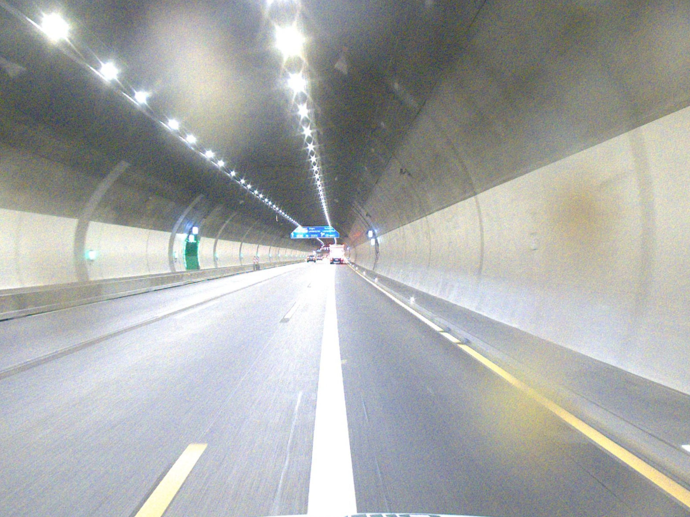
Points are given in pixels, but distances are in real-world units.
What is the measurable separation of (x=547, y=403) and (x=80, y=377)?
216 inches

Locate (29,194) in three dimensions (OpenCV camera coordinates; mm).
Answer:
(-12753, -2469, 28381)

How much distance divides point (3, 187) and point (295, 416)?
902 inches

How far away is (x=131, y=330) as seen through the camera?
13.9 meters

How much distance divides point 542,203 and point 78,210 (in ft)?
87.2

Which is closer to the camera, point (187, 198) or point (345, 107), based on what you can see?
point (345, 107)

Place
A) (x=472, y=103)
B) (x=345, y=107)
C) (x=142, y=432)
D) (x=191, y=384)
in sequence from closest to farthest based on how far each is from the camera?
(x=142, y=432) < (x=191, y=384) < (x=472, y=103) < (x=345, y=107)

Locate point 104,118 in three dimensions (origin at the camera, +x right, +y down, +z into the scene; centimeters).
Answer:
(-975, -542, 2840)

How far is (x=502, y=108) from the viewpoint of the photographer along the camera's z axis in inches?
537

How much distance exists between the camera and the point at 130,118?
30.0 m

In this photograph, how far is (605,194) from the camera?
10.4 m

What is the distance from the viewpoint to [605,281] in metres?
10.4

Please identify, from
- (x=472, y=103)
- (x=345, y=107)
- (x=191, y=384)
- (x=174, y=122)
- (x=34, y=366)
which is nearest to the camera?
(x=191, y=384)

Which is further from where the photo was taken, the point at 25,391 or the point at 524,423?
the point at 25,391

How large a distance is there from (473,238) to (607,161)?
10.1 metres

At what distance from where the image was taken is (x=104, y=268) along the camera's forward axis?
3893 centimetres

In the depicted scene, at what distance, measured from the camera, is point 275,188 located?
7157cm

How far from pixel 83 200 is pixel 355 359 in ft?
89.6

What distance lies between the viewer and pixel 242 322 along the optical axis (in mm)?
15755

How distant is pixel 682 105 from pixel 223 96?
83.7ft

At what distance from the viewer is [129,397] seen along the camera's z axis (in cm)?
742

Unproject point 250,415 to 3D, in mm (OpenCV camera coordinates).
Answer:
(-905, 1426, 6677)

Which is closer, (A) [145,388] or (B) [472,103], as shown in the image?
(A) [145,388]
